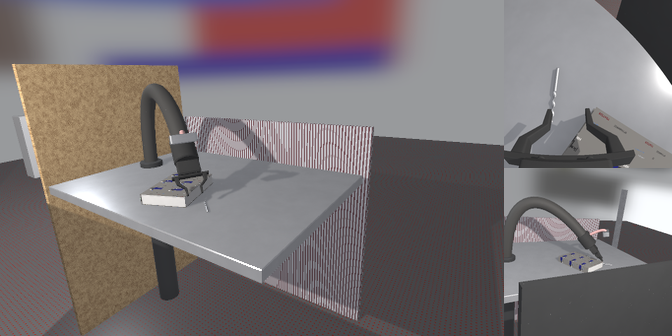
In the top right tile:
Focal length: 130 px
Of pixel <543, 80> and pixel <647, 31>, the one with the larger depth is pixel <647, 31>.
Checking pixel <637, 33> against pixel <570, 44>, the farther from the camera turns out to be pixel <637, 33>.
Pixel <563, 10> lies at roughly 0.21 m from the camera.
The estimated depth of pixel <517, 118> from the camera is 0.16 m.
Going straight from pixel <584, 69> to pixel <637, 33> covers 0.62 m.
The camera depth at pixel <584, 69> is 0.18 m.
